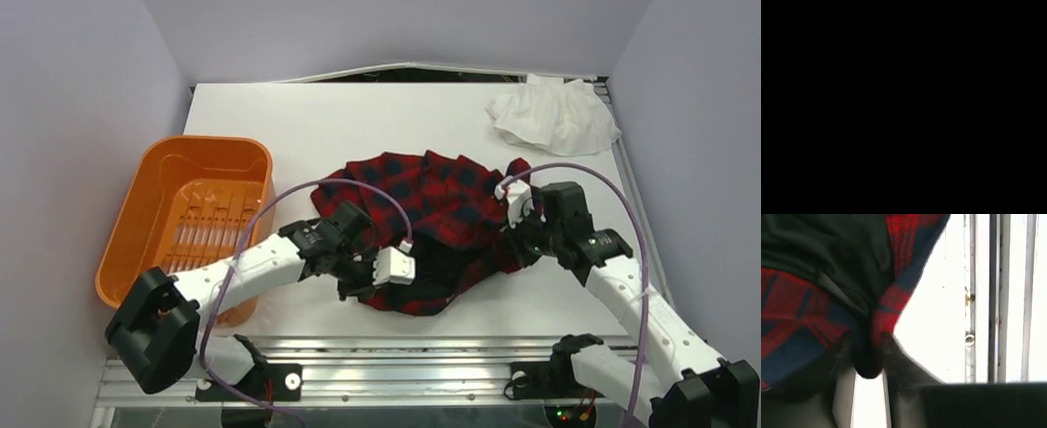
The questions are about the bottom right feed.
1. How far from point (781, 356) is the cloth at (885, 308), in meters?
0.071 meters
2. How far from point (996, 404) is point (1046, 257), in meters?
0.200 meters
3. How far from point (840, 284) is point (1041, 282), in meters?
0.141 meters
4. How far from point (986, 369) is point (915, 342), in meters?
0.060 meters
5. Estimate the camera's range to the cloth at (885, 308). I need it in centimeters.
15.4 centimeters
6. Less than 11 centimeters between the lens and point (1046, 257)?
no
